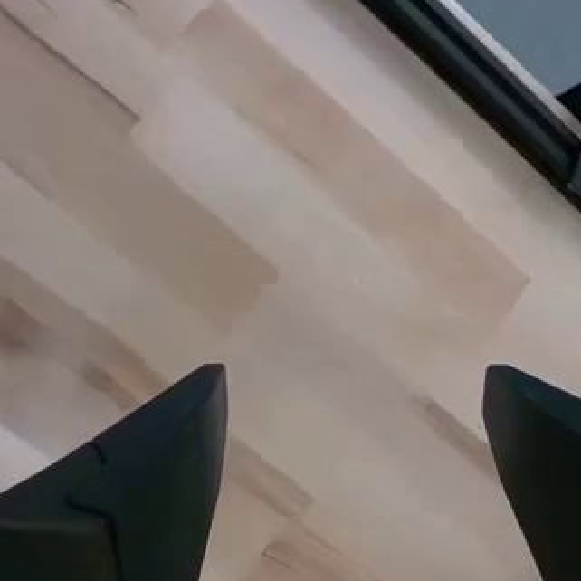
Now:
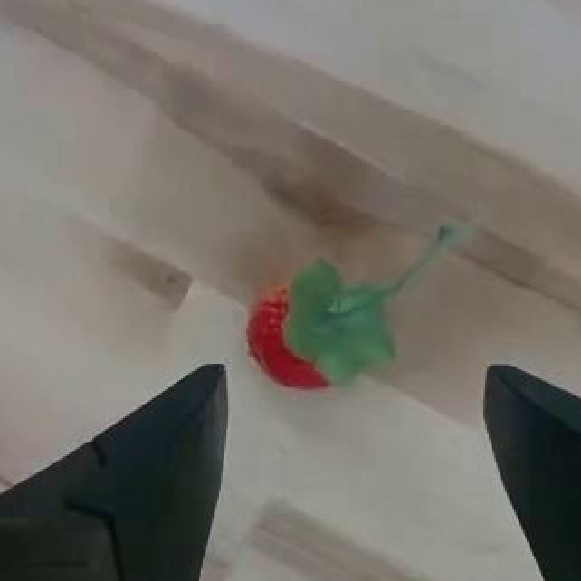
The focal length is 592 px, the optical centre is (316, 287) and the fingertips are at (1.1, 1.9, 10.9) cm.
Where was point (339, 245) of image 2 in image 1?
[10, 360]
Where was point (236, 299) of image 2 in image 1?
out of view
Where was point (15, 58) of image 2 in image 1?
out of view
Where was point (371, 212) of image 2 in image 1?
[34, 346]
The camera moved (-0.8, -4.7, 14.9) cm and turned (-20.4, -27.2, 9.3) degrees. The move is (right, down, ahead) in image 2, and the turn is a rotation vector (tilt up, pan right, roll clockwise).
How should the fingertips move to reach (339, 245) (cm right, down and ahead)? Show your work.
Match in image 1: (10, 360)
Lens distortion: small
Corrected for the turn = (10, 360) rotated by (20.4, 27.2, -9.3) degrees = (312, 169)
Shift in y = 169 - 245 = -76 px
Pixels from centre = 169 - 287 = -118 px
Depth = (focal length * move down - pixels from centre * move ahead) / shift = (592 * (-4.7) - (-118) * 14.9) / (-76) = (-2782.4 - (-1758.2)) / (-76) = -1024.2 / (-76) = 13.5 cm
Right of the camera = (x - centre x) * depth / focal length = (339 - 316) * 13.5 / 592 = 0.5 cm
Down from the camera = (y - centre y) * depth / focal length = (245 - 287) * 13.5 / 592 = -1.0 cm
From the fingertips = (right, down, depth) - fingertips = (0.5, -1.0, 13.5) - (1.1, 1.9, 10.9) = (-0.6, -2.9, 2.6) cm
Between the fingers? no
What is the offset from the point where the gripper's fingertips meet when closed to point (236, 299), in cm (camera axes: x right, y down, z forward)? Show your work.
Match in image 1: out of view, so can't triangulate
Estimated depth ≈ 14.4 cm
Right of the camera = (x - centre x) * depth / focal length = (236 - 316) * 14.4 / 592 = -1.9 cm
Down from the camera = (y - centre y) * depth / focal length = (299 - 287) * 14.4 / 592 = 0.3 cm
From the fingertips = (right, down, depth) - fingertips = (-1.9, 0.3, 14.4) - (1.1, 1.9, 10.9) = (-3.0, -1.6, 3.5) cm
Between the fingers? no
